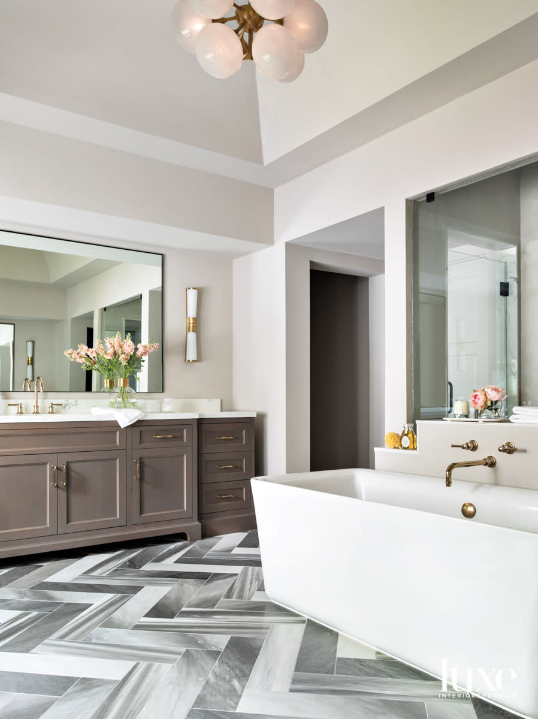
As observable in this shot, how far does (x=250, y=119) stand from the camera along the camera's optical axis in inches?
150

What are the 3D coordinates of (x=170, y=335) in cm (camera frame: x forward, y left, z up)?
(455, 79, 19)

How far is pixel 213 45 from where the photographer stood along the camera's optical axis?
2.09 meters

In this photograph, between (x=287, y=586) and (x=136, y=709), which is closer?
(x=136, y=709)

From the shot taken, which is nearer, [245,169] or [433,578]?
[433,578]

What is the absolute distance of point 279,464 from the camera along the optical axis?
14.3ft

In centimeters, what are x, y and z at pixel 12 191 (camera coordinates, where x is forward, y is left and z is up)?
(335, 151, 99)

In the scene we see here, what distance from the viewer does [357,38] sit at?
10.0ft

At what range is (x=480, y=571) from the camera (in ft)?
6.02

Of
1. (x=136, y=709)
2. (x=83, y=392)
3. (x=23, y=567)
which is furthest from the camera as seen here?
(x=83, y=392)

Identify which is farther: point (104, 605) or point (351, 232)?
point (351, 232)

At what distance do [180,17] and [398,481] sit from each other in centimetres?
230

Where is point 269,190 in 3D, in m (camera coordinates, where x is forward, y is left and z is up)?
(4.50, -0.01, 1.34)

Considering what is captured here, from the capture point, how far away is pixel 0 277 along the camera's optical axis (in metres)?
3.80

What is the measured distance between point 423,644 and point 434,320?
1805 mm

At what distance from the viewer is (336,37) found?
3.15m

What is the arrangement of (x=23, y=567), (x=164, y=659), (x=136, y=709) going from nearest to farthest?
(x=136, y=709)
(x=164, y=659)
(x=23, y=567)

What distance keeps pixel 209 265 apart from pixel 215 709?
139 inches

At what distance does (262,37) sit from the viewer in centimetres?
208

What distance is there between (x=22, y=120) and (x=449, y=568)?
3257mm

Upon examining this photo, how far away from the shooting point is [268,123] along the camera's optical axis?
12.5 feet

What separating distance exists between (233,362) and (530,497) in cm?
294

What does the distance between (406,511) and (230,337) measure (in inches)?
119
